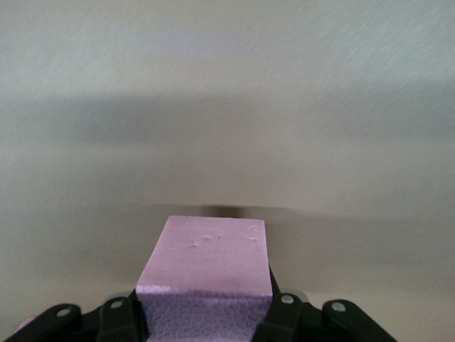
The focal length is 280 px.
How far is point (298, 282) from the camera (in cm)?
21.1
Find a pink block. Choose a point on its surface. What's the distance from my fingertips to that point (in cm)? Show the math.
Where the fingertips would meet: at (211, 272), depth ≈ 16.4 cm
Pink block: at (204, 288), depth ≈ 11.5 cm
Forward = object depth - fingertip depth = 11.5 - 16.4 = -4.9 cm
Right of the fingertips ≈ 0.0 cm
Down from the fingertips ≈ -1.1 cm
Straight-line distance = √(forward² + right² + down²) = √((-4.9)² + 0.0² + (-1.1)²) = 5.0 cm
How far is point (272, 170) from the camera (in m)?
0.186
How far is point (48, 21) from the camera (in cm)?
17.1
